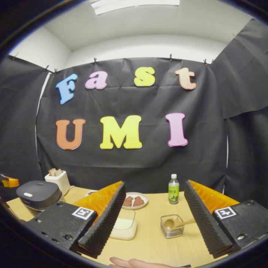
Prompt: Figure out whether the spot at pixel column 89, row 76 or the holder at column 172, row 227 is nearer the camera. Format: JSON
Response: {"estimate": "holder at column 172, row 227"}

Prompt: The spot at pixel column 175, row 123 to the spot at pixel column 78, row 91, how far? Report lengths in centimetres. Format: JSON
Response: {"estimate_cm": 98.9}

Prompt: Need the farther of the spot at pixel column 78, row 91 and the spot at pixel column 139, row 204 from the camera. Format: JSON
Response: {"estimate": "spot at pixel column 78, row 91"}

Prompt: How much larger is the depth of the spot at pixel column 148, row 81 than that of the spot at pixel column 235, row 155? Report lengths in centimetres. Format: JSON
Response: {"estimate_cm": 31.5}

